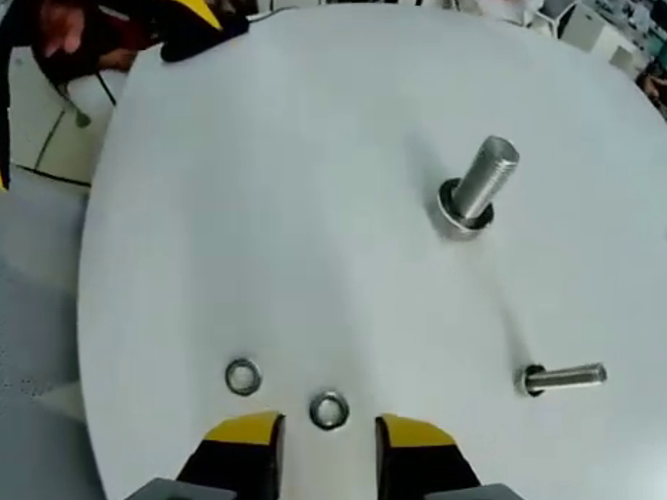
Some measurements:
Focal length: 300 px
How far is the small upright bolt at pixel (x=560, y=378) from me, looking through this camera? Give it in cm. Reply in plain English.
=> Approximately 10.3 centimetres.
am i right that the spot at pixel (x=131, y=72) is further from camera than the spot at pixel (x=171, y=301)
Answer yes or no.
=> Yes
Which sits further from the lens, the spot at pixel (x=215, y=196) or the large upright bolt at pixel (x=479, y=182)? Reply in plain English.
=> The spot at pixel (x=215, y=196).
